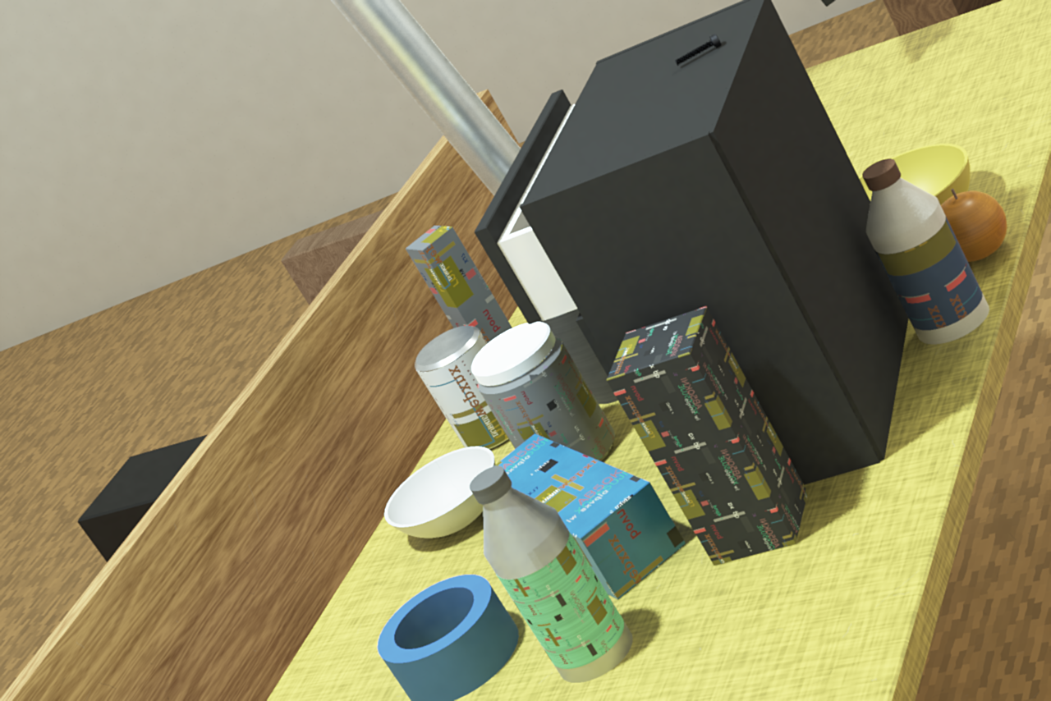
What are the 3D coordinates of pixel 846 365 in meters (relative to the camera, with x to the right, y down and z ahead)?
(0.255, 0.012, 1.564)

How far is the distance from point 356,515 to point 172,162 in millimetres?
3775

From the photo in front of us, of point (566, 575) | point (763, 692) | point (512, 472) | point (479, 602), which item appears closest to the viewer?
point (763, 692)

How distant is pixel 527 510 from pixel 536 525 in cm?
1.3

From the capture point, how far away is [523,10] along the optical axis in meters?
5.24

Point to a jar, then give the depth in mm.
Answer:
(540, 391), 1774 mm

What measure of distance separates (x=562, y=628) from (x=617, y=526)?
122 millimetres

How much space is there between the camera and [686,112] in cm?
152.6

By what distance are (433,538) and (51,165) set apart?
4.33 m

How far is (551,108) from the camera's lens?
5.707 feet

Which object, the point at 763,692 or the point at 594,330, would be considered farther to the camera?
the point at 594,330

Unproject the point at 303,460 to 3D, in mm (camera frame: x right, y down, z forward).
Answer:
(-242, 120, 2136)

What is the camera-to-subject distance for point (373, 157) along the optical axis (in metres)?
5.61

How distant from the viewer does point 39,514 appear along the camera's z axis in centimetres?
487.4

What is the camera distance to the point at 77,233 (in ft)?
19.75

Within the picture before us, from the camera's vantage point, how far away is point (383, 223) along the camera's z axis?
7.742 ft

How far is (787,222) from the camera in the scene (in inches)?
60.78

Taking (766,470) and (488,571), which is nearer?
(766,470)
